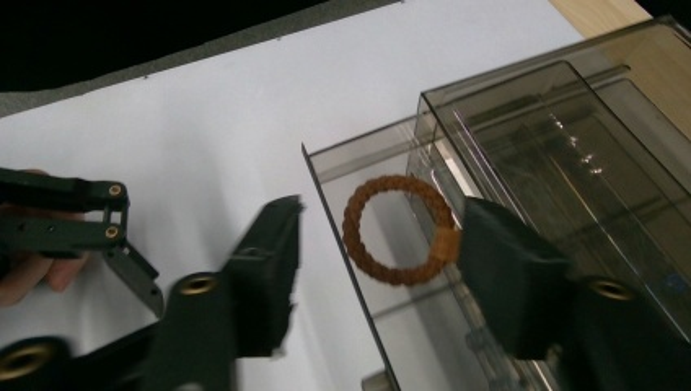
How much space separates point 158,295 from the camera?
171mm

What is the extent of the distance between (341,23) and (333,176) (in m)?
0.22

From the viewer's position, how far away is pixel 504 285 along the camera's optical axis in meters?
0.08

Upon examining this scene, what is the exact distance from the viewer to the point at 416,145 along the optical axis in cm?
18.9

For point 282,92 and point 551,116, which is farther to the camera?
point 282,92

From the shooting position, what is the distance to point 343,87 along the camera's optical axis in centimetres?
30.5

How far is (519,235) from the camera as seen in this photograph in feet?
0.25

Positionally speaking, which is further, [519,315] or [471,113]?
[471,113]

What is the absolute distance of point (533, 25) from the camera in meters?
0.32

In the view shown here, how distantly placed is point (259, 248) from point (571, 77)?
174 millimetres

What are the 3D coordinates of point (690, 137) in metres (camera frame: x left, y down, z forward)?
(-0.192, -0.032, 0.196)

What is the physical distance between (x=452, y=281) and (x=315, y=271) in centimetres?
8.9

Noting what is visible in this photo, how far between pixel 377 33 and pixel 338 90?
3.00 inches

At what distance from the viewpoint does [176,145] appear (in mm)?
287

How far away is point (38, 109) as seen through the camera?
12.13 inches

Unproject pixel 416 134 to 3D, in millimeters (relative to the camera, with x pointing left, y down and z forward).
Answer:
(-36, -31, 178)

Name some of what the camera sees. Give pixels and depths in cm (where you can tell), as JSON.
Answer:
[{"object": "brown beaded bracelet", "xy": [398, 184]}, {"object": "pulled-out drawer", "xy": [359, 163], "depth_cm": 18.0}]
